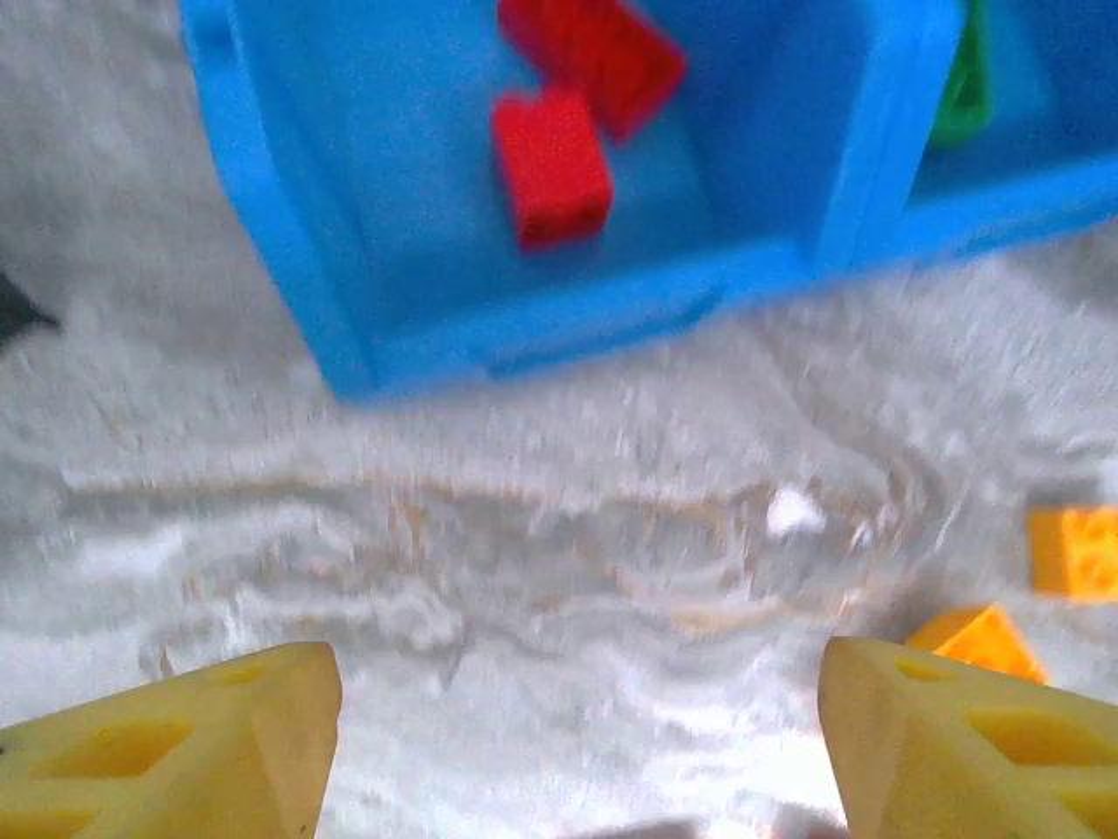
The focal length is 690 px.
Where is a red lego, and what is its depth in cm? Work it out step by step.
Location: (545, 138)
Edges: (536, 99), (571, 237)
Size in pixels = sqrt((571 - 536)**2 + (237 - 99)**2) = 142 px
True size ~ 4.5 cm
Distance from the camera = focal length * true size / size in pixels = 690 * 4.5 / 142 = 21.9 cm
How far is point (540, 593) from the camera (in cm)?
23.6
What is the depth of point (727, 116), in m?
0.22
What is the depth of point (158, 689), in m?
0.07
